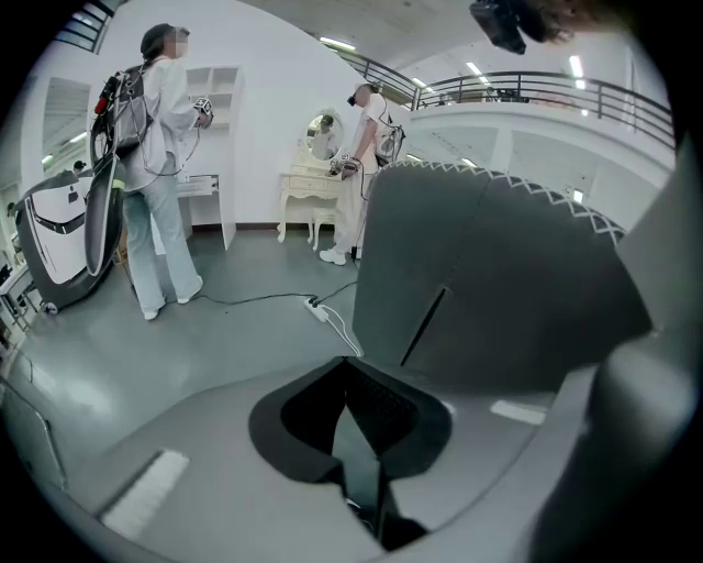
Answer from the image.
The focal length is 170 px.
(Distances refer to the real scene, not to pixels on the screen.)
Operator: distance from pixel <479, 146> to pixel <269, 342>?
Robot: 5.41 meters
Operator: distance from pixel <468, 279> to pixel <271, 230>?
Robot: 2.27 meters
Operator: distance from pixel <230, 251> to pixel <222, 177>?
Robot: 0.69 meters
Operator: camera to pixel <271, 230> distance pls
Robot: 1.99 meters
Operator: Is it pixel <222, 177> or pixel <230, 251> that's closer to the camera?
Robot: pixel <222, 177>
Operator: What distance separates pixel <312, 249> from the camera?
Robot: 1.78 meters
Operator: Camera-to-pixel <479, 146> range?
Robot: 2.73 meters
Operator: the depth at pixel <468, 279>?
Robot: 0.09 meters
